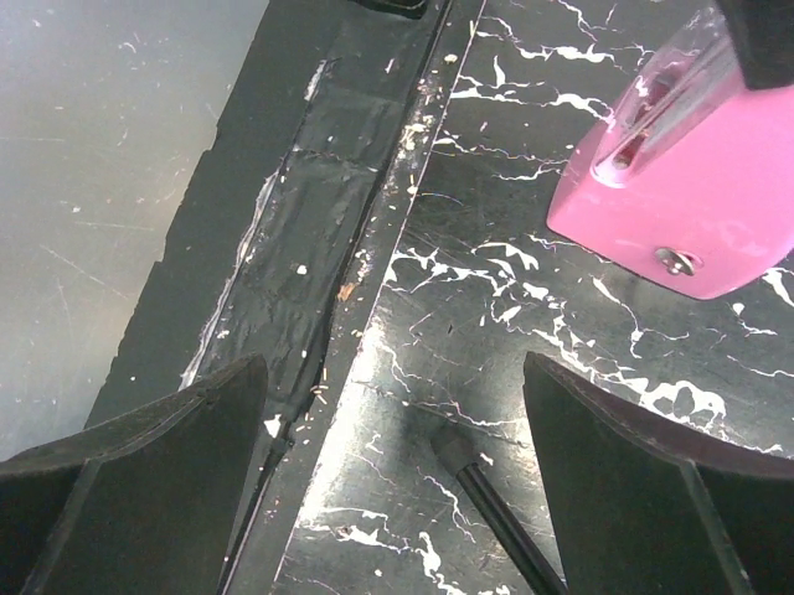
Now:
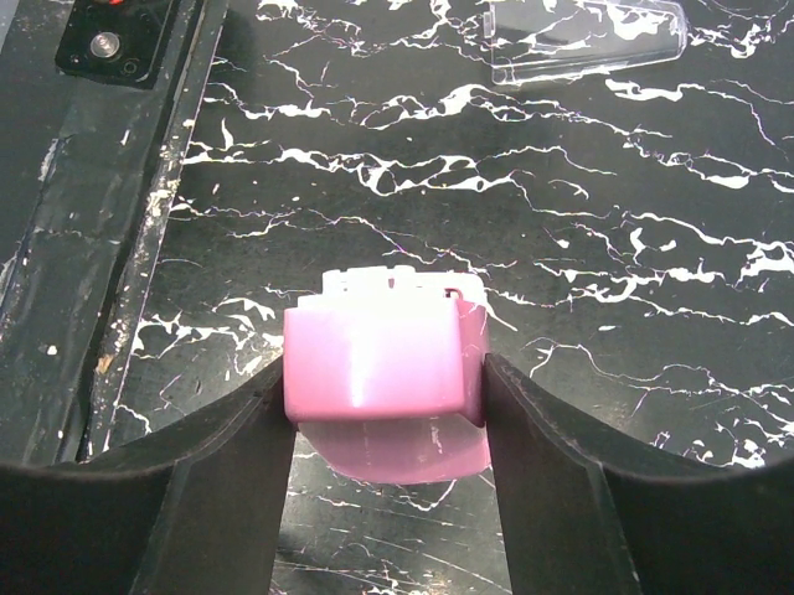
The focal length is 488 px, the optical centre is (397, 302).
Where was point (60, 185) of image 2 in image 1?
[322, 107]
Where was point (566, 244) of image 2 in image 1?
out of view
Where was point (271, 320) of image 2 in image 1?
[533, 270]
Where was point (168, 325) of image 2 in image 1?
[423, 260]
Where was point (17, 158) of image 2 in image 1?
[285, 76]
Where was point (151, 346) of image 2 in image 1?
[404, 279]
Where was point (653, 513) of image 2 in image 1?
on the gripper
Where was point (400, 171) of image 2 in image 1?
hidden
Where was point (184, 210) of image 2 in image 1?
[448, 144]
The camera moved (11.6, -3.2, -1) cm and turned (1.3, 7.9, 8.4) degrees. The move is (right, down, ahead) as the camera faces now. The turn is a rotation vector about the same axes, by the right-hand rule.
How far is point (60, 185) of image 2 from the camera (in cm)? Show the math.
Same point in image 1: (322, 107)
Lens distortion: small
Corrected for the turn = (322, 107) rotated by (-1.3, -7.9, -8.4) degrees = (224, 131)
Shift in x = 224 − 60 = 164 px
Pixels from centre = 224 − 397 = -173 px
Depth = (focal length × move right − pixels from centre × move ahead) / shift = (488 × 11.6 − (-173) × (-1)) / 164 = (5660.8 − 173) / 164 = 5487.8 / 164 = 33.5 cm
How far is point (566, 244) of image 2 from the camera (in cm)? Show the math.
Same point in image 1: out of view, so can't triangulate
Estimated depth ≈ 31.3 cm
